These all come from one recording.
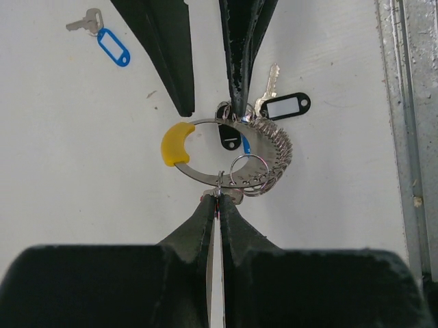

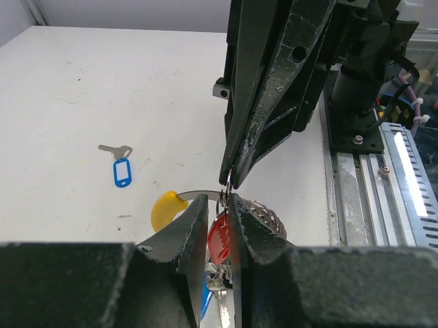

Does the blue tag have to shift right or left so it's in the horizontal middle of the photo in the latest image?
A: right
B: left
A
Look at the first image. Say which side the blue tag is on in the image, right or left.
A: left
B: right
A
